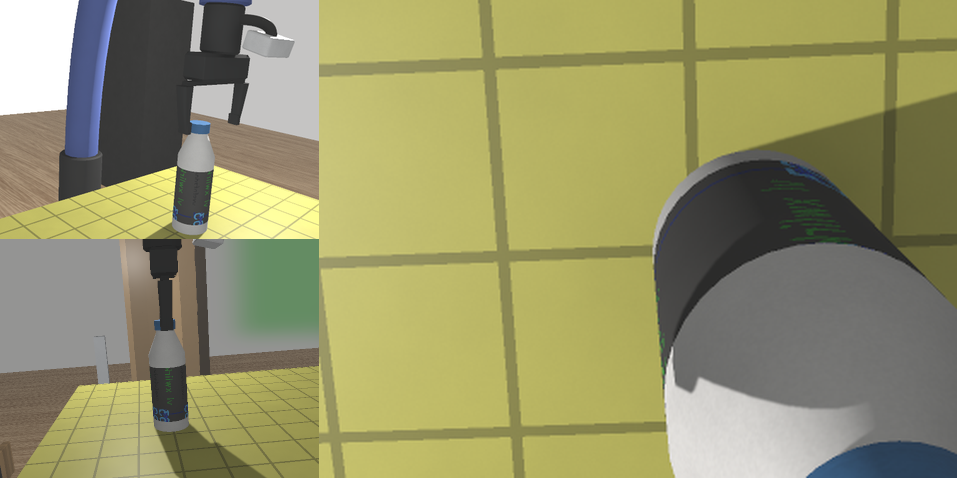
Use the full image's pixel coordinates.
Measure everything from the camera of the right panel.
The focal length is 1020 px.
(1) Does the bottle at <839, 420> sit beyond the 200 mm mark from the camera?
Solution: nope
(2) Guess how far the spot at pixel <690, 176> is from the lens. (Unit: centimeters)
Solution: 25.5 cm
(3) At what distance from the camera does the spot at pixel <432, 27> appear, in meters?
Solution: 0.250 m
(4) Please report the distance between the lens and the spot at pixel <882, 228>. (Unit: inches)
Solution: 10.3 in
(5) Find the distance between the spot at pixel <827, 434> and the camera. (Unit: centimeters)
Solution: 12.9 cm
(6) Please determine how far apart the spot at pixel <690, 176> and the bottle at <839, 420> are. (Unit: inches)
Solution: 5.2 in
